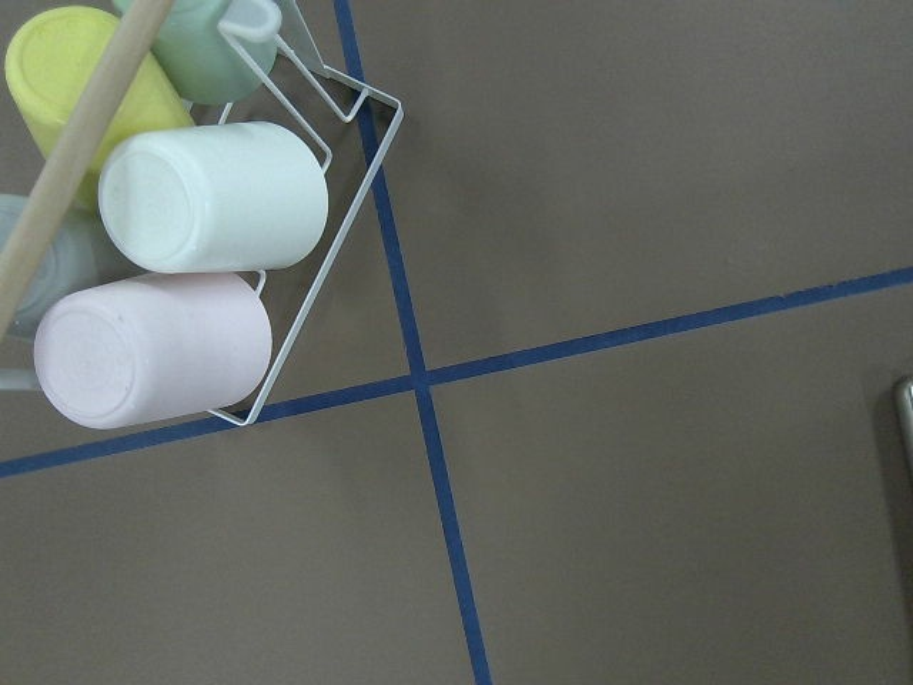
Operator: Compared to 0.1 m, is the cup at (153, 346) wider? (yes/no)
Robot: no
Operator: Please tell me the depth of the cup at (153, 346) as seen from the camera.
Robot: ~0.268 m
